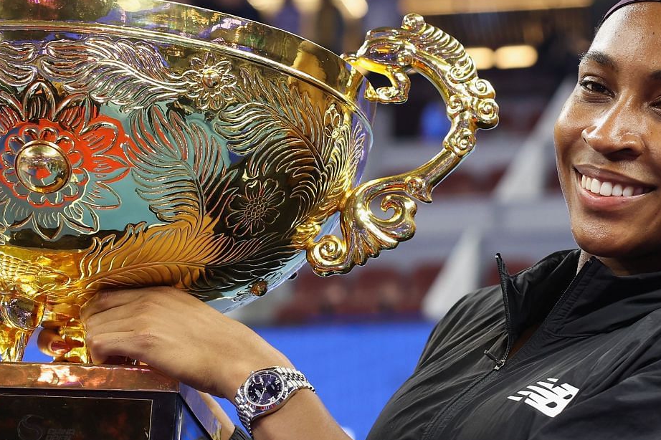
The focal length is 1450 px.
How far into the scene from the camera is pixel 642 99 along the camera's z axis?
0.99m

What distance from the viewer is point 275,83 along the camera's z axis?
1063 mm

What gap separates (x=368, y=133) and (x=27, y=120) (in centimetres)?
31

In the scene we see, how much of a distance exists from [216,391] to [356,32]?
9343mm

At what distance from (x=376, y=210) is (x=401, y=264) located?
4.32m

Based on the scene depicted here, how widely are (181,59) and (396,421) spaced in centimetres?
31

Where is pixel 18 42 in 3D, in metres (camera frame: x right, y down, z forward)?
(-0.22, -0.12, 1.02)

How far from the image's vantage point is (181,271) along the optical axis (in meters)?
1.09

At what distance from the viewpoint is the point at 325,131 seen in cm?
111

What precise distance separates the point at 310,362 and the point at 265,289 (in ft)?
8.43

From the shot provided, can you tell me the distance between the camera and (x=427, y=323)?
12.4ft

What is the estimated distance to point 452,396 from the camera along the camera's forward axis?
1.05 meters

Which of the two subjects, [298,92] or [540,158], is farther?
[540,158]

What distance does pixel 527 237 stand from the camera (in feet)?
15.2

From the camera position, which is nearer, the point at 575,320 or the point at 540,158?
the point at 575,320

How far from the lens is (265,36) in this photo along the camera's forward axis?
1.06 metres

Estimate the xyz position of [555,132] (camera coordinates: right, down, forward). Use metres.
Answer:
(0.16, -0.06, 1.06)

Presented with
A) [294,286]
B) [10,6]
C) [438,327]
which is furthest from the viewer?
[294,286]

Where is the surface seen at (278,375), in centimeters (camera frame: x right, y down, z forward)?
(-3, 10, 92)

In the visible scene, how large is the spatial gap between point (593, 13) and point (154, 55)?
740 cm

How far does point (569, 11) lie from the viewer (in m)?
11.0

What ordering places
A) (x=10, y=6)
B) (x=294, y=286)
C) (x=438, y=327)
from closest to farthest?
1. (x=10, y=6)
2. (x=438, y=327)
3. (x=294, y=286)
